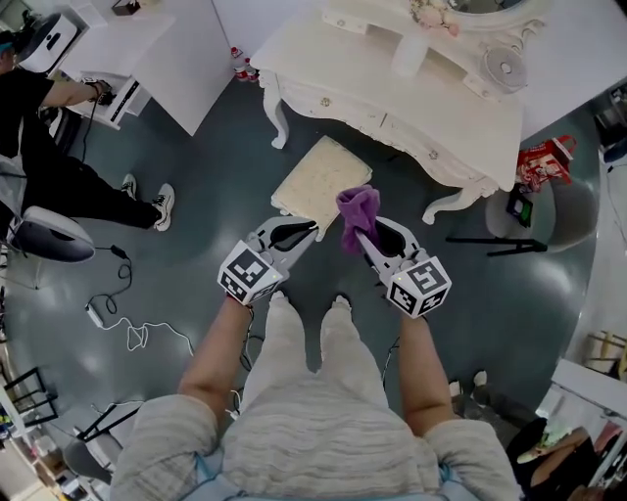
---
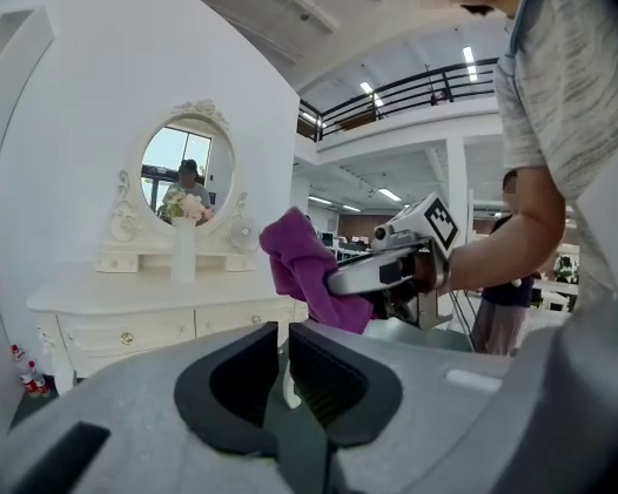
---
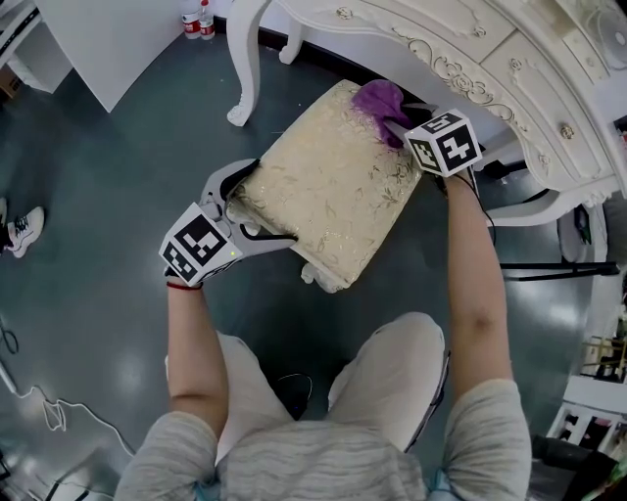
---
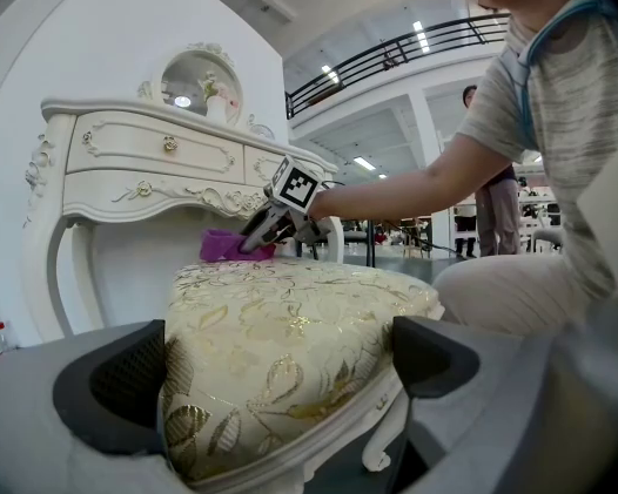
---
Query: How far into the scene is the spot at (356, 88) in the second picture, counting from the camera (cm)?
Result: 274 centimeters
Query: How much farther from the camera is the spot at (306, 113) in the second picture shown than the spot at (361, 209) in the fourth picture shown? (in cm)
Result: 281 centimeters
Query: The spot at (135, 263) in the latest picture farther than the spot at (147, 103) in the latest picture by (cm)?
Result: 30 centimeters
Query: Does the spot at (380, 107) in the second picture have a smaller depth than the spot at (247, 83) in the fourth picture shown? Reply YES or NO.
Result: NO
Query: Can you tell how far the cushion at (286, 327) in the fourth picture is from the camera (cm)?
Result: 9 centimeters
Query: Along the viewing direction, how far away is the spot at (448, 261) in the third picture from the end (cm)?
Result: 18 centimeters
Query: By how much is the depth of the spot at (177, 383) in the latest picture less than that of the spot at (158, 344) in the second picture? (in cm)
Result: 30 centimeters
